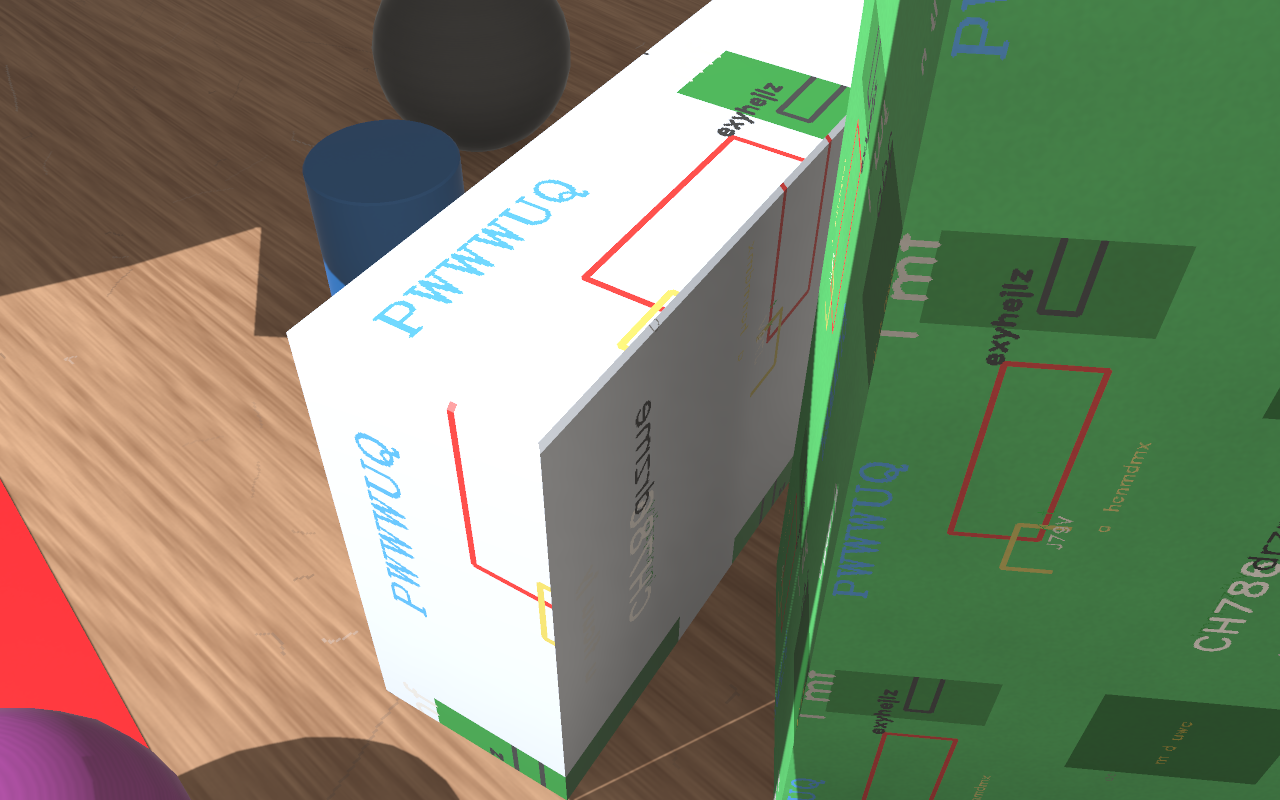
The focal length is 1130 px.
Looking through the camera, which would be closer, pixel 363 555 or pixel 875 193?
pixel 875 193

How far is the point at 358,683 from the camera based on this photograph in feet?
0.692

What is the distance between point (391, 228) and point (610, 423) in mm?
106

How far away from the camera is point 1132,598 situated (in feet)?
0.443

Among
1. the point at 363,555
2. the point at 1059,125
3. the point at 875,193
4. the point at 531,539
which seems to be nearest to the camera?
the point at 1059,125

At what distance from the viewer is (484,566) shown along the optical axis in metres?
0.157

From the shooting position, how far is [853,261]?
5.37 inches

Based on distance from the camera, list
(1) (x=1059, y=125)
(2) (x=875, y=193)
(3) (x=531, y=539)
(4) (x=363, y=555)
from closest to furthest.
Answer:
(1) (x=1059, y=125) < (2) (x=875, y=193) < (3) (x=531, y=539) < (4) (x=363, y=555)

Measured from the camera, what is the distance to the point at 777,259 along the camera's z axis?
7.12 inches

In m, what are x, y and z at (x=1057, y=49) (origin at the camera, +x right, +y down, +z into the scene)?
(0.033, -0.027, 0.088)

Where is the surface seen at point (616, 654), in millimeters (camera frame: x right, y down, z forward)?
(-4, 42, 187)

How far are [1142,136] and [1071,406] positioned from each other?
31 mm

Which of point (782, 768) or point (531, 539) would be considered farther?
point (782, 768)

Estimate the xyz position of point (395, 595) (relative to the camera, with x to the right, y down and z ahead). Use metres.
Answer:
(-0.039, 0.031, 0.180)

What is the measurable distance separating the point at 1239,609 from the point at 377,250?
173mm

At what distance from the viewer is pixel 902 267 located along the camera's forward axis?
0.104 meters

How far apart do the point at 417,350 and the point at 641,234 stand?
1.50 inches

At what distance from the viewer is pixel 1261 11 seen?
8.4 centimetres

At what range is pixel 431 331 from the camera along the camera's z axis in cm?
14.6

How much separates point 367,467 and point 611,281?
4.3 centimetres

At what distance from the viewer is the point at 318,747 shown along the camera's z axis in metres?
0.202

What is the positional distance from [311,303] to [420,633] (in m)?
0.132
